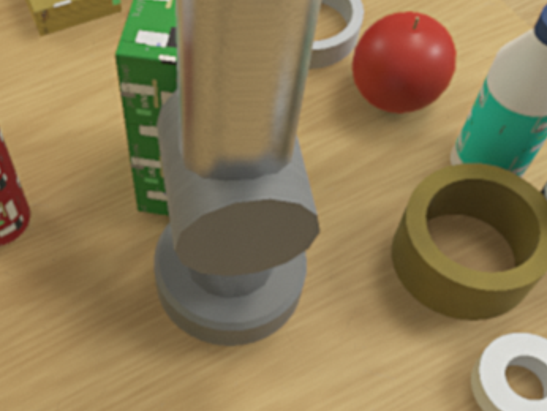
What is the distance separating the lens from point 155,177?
54.5 cm

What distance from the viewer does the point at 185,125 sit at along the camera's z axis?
38.4 centimetres

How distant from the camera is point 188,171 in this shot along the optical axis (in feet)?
1.356

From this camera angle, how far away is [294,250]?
1.463 ft

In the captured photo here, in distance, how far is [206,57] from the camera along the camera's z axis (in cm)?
33.0

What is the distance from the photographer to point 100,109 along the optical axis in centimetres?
64.1

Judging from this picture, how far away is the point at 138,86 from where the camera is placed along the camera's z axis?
1.526ft

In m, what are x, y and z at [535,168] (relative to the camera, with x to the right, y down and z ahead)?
(0.203, -0.028, 0.637)

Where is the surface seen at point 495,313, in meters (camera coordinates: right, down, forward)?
(0.154, 0.077, 0.555)

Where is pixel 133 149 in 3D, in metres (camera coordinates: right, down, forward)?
(-0.097, -0.039, 0.520)

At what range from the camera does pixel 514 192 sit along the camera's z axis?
0.564m

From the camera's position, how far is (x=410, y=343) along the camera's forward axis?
1.788ft
